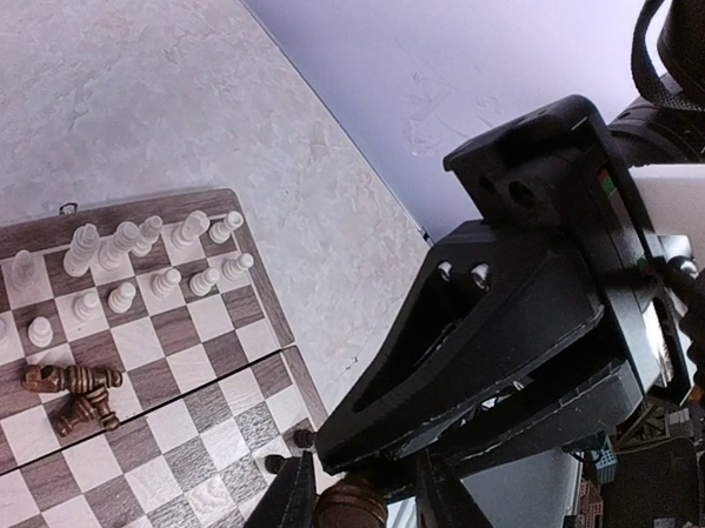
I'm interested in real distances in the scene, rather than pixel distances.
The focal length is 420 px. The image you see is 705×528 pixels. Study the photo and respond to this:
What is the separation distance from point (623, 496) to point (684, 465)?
1.051 ft

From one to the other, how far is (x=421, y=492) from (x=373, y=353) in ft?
1.20

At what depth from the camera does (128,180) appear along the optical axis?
1.003 feet

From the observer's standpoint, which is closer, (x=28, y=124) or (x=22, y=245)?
(x=22, y=245)

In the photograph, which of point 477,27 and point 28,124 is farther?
point 477,27

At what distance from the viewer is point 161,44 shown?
37.1cm

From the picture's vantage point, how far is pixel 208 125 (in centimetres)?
38.5

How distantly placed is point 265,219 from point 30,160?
22.7cm

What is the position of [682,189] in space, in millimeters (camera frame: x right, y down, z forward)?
(72, -16, 70)

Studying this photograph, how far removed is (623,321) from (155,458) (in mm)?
263

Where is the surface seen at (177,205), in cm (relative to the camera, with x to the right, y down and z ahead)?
(-13.9, -4.7, 30.8)

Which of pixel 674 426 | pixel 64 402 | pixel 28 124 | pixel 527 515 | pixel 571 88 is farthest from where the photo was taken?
pixel 674 426

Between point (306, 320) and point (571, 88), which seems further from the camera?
point (571, 88)

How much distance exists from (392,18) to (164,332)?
49.2 cm

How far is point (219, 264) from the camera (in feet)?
1.04

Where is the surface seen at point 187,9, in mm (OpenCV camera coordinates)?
(-201, -308, 413)

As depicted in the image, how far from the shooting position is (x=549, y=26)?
0.43 metres

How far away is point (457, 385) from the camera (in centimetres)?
8.6

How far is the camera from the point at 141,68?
34.4cm

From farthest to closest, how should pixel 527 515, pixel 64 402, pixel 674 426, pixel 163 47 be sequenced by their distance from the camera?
pixel 674 426 > pixel 527 515 > pixel 163 47 > pixel 64 402

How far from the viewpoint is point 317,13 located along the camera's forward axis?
54.0cm

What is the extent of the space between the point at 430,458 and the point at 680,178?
0.08 meters

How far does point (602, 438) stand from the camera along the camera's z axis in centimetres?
66.4
